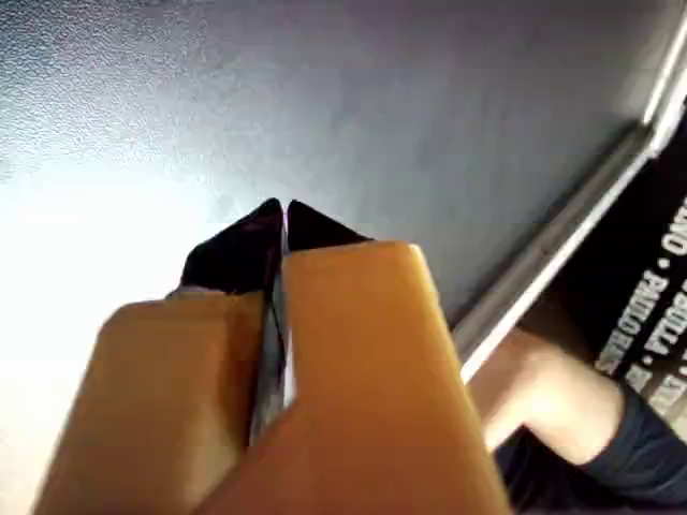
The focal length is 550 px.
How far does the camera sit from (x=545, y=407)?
1.984 ft

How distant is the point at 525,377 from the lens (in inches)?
23.15

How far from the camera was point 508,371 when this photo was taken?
590 millimetres

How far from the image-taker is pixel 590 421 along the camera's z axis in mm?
608
